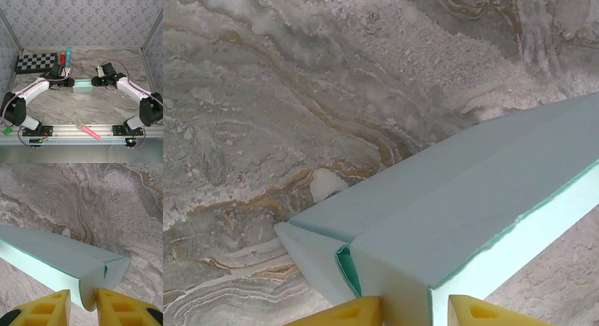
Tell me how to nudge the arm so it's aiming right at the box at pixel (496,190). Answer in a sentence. The offset is 0.025 m to the right and 0.022 m up.
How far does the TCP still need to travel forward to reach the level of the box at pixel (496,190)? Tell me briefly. Roughly 0.030 m.
